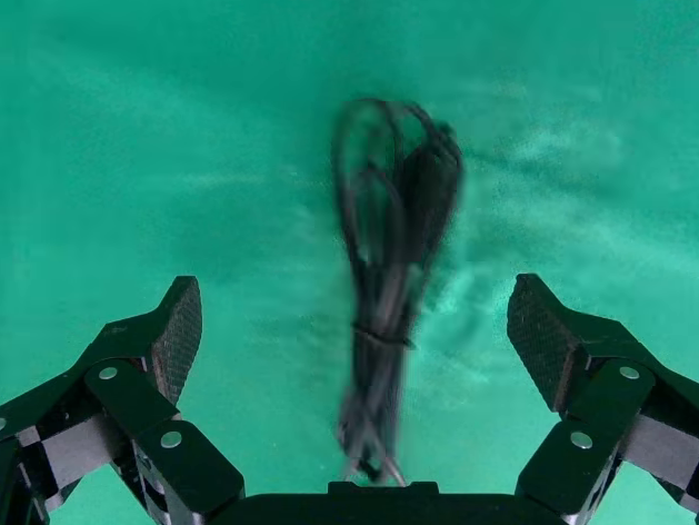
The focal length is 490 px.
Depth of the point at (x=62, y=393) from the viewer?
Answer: ~9.1 centimeters
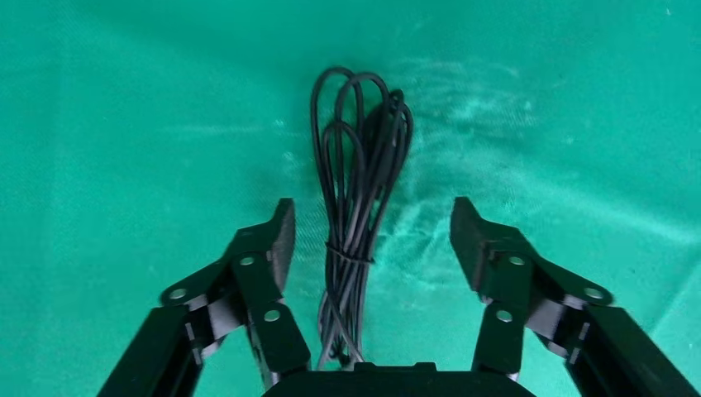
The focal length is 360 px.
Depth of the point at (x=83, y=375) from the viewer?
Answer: ~18.1 centimeters
